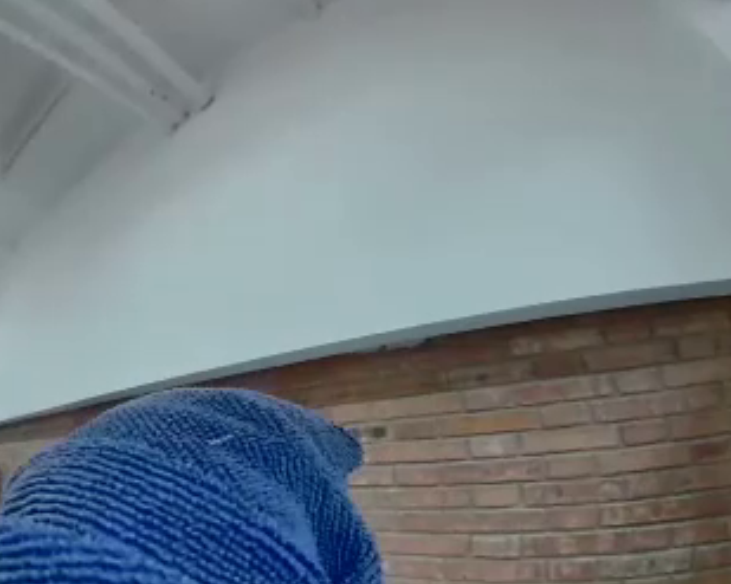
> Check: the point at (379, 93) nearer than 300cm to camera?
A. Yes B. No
A
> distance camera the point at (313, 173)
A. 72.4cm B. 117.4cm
B
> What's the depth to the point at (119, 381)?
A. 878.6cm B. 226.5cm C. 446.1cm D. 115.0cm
D
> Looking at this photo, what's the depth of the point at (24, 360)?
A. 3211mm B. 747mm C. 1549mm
C
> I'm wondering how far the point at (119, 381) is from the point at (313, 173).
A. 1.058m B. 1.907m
A
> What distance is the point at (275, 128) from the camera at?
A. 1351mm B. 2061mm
A
